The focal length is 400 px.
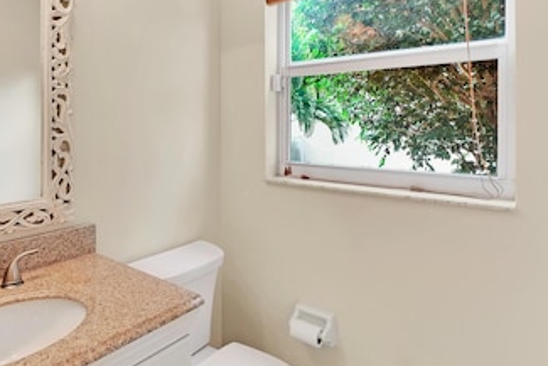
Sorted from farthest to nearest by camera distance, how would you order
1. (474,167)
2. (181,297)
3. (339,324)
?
1. (339,324)
2. (474,167)
3. (181,297)

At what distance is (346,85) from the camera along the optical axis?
1.59 m

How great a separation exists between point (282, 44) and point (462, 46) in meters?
0.72

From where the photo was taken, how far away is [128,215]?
1.48 metres

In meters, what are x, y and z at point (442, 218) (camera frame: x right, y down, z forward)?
(0.53, 0.09, 1.36)

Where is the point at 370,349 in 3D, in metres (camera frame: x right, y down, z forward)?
(0.33, 0.57, 1.60)

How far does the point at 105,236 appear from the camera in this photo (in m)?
1.42

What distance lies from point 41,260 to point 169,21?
98 centimetres

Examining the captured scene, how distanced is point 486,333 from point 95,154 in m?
1.37

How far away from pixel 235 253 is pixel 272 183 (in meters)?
0.40

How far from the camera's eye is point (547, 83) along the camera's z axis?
3.76 ft

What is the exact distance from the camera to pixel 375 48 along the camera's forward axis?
1.49m

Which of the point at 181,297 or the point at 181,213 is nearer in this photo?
the point at 181,297

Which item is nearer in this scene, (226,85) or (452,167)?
(452,167)

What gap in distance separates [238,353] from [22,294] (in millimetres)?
839

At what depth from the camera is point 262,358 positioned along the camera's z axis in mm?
1608

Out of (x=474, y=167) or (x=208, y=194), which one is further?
(x=208, y=194)

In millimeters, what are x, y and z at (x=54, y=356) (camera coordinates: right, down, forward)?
(-424, 320, 789)

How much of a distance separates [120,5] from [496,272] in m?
1.51

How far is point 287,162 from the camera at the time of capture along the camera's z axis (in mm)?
1781

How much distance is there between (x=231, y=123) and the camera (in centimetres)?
180

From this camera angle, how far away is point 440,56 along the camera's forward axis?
52.7 inches

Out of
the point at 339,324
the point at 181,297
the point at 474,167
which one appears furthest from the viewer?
the point at 339,324
